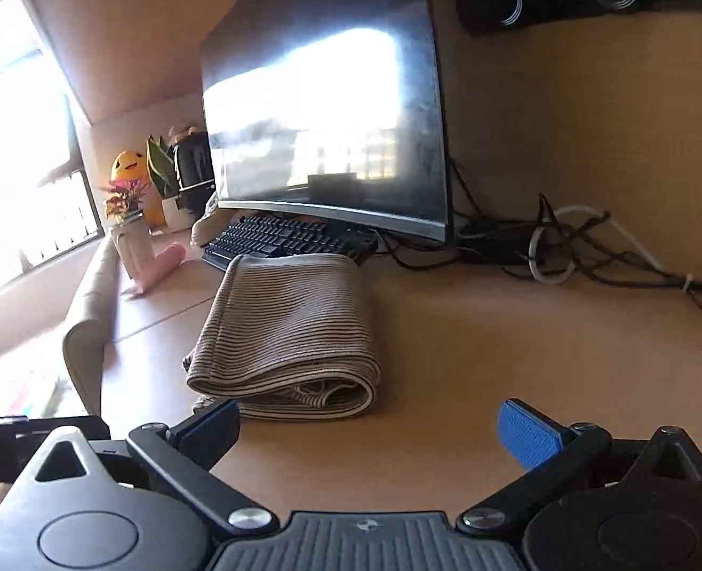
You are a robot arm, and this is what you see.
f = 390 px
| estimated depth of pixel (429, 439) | 25.3cm. |
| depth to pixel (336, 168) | 46.5cm. |
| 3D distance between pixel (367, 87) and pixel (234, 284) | 23.9cm. |
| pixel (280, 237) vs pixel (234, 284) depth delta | 24.2cm. |
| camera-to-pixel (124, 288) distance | 81.3cm. |
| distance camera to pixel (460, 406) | 27.5cm. |
